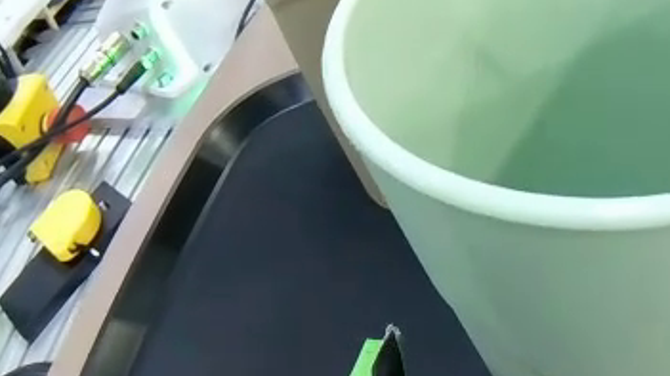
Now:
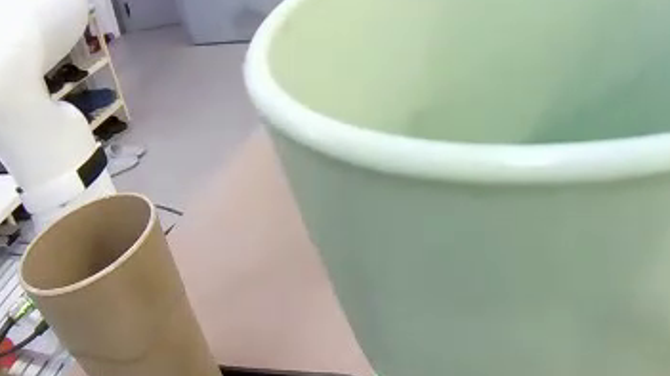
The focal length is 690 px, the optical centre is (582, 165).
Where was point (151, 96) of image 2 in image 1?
out of view
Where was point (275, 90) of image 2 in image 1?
on the gripper
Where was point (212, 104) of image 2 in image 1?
out of view
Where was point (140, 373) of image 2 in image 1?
hidden
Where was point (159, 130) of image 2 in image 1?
out of view
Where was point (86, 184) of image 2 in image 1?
out of view
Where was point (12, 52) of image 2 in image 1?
out of view
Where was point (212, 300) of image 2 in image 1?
out of view
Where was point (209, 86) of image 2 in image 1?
out of view
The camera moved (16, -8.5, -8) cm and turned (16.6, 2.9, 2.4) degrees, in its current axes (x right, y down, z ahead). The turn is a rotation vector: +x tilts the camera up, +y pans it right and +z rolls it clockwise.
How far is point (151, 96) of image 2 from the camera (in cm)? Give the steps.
Same point in image 1: out of view, so can't triangulate
Depth by eye ~ 319.2 cm
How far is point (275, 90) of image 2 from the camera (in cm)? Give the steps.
Same point in image 1: it moves with the camera, so can't triangulate
Depth by eye ~ 6.7 cm
